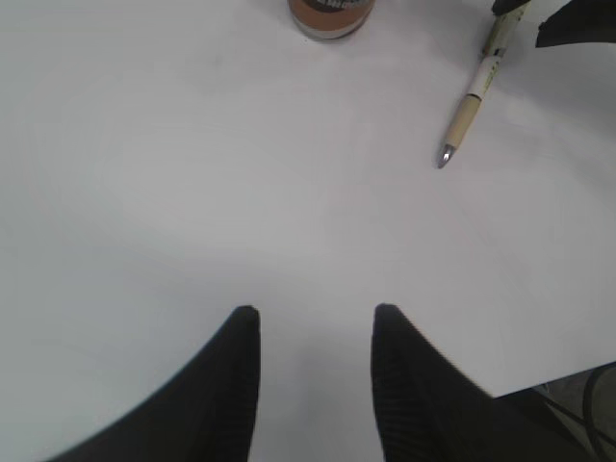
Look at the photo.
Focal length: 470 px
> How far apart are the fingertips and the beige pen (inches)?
roughly 11.8 inches
